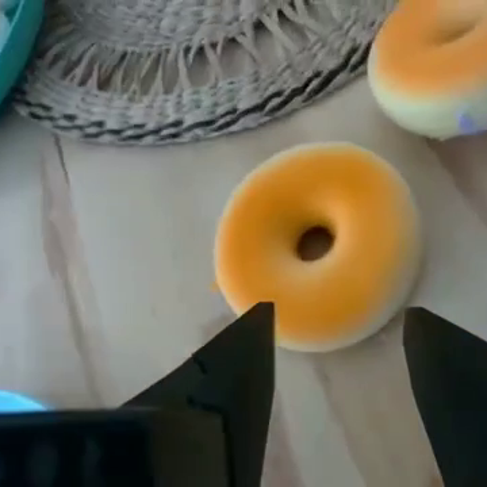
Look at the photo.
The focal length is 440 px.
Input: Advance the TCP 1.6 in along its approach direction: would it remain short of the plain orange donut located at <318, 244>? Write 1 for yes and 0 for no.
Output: 1
